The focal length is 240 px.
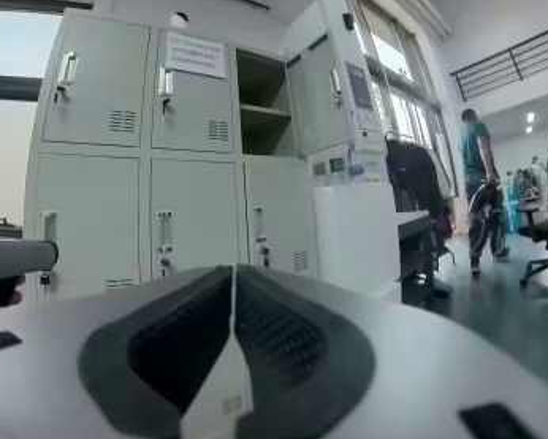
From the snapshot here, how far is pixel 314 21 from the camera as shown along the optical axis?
1726 mm

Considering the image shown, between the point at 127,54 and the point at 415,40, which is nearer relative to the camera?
the point at 127,54

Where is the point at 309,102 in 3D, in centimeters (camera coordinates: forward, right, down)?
(82.4, 14.6, -42.7)

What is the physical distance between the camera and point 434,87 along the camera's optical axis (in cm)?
440.1

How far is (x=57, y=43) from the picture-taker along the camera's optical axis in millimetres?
378

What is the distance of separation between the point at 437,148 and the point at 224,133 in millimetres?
4840

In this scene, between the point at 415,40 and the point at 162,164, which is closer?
the point at 162,164

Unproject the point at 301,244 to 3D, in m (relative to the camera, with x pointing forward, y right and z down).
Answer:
(0.893, 0.099, 0.092)

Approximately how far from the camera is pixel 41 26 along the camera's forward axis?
2.281 feet

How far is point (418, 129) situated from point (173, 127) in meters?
4.221

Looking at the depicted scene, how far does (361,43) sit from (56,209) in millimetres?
3879

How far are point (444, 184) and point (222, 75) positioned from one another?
2.541 metres

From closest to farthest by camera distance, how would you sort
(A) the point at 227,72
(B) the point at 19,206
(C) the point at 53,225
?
(C) the point at 53,225 < (A) the point at 227,72 < (B) the point at 19,206

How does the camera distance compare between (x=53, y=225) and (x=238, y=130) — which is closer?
(x=53, y=225)

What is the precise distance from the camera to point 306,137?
34.00 inches

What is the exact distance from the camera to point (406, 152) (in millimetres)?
2151

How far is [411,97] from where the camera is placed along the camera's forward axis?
11.821ft

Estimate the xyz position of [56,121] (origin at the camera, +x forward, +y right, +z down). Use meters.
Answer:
(0.420, -0.552, -0.217)

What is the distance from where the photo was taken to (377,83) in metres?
2.931

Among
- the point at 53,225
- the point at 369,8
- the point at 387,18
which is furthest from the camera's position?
the point at 387,18

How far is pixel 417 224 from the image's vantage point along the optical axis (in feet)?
5.259

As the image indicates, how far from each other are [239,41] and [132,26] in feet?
3.157

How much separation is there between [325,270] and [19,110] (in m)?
1.683
